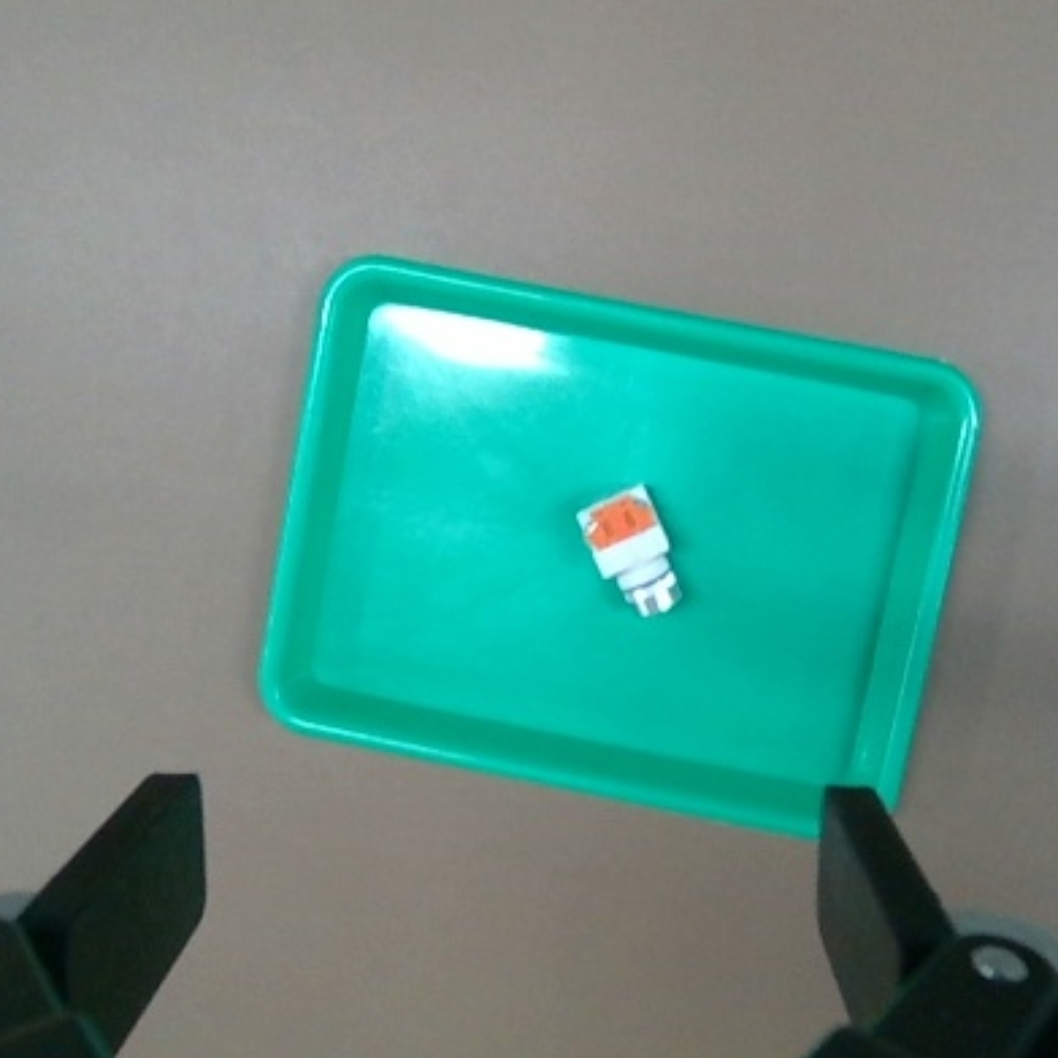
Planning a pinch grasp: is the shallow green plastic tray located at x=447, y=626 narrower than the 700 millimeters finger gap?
Yes
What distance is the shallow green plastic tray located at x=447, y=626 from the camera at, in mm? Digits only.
566
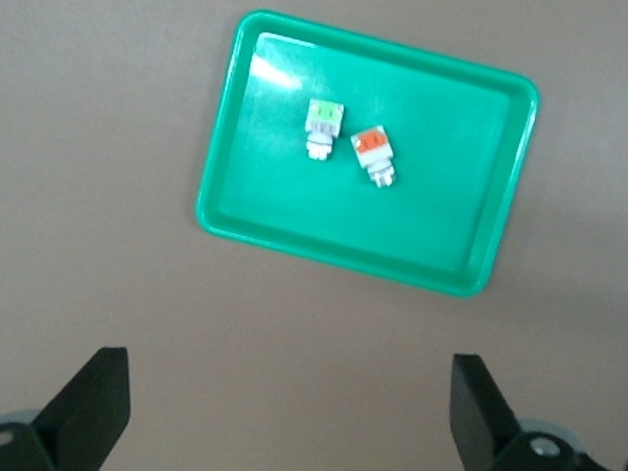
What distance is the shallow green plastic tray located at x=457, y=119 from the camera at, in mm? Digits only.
618
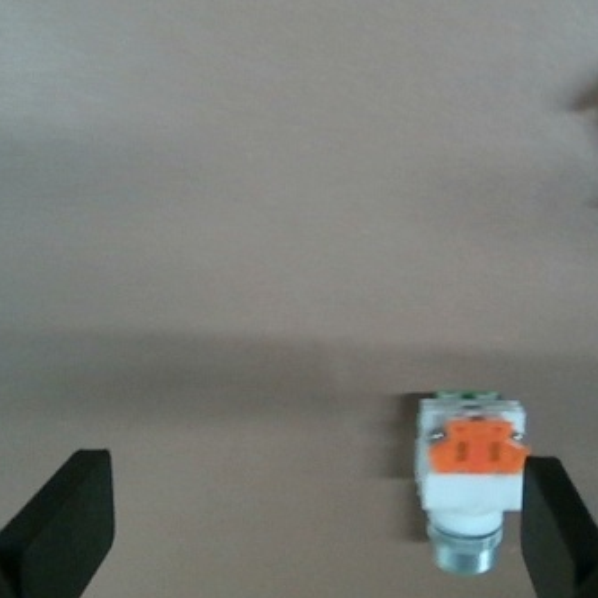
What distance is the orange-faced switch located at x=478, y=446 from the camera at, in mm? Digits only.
244
